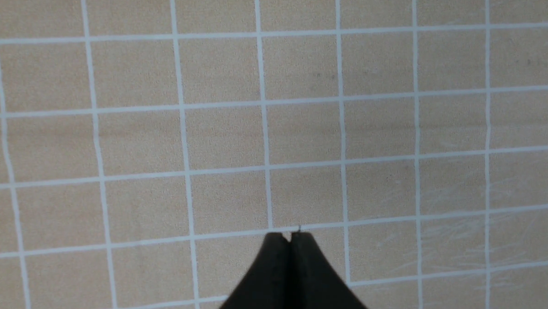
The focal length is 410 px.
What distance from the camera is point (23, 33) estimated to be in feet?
0.733

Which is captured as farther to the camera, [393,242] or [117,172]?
[393,242]

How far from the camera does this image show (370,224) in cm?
25.7

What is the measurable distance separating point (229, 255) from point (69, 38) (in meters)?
0.150

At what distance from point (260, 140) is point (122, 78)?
0.275 feet

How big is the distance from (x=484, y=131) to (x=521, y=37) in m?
0.063

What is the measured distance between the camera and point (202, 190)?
0.242 meters

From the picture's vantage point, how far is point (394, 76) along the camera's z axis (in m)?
0.251

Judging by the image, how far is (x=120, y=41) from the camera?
0.752 ft

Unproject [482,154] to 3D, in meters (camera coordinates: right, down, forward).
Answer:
(0.132, 0.000, 0.263)

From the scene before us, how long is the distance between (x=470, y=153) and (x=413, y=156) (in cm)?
3.8

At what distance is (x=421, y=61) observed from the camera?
0.252 metres

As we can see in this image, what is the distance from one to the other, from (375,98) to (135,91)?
139 mm

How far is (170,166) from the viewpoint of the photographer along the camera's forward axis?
0.784ft

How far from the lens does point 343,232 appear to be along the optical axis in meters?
0.256

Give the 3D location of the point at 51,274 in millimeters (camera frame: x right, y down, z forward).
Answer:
(-125, 68, 236)

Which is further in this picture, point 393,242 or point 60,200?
point 393,242

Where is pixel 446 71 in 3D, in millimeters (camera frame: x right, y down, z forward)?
(106, -51, 255)

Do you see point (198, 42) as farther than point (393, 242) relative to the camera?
No

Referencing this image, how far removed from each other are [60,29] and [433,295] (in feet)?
0.893

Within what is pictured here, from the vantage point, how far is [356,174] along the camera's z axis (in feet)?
0.831
